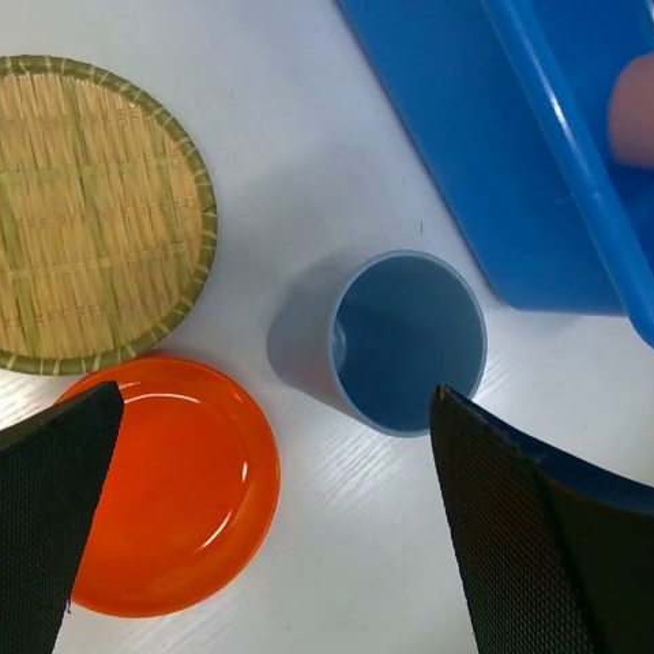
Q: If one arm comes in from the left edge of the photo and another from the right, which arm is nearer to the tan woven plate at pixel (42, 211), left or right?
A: left
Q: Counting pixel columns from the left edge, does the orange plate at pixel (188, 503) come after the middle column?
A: no
